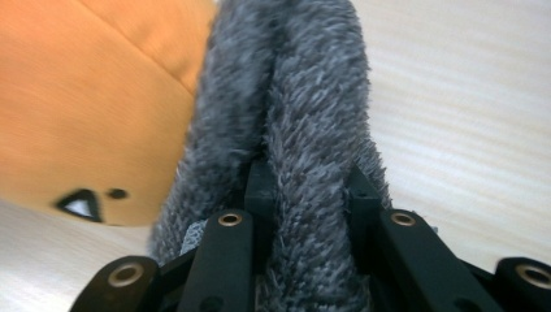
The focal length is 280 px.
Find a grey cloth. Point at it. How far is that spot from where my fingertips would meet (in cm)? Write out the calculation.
Where the fingertips would meet: pixel (297, 172), depth ≈ 11.2 cm
Grey cloth: pixel (282, 102), depth ≈ 8.0 cm
Ahead = object depth − fingertip depth = 8.0 − 11.2 = -3.2 cm
Right of the fingertips ≈ -0.7 cm
Down from the fingertips ≈ -2.2 cm
Straight-line distance = √(ahead² + right² + down²) = √((-3.2)² + (-0.7)² + (-2.2)²) = 3.9 cm
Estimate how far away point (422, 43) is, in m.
0.20
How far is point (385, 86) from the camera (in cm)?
18.7
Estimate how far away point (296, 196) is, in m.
0.07
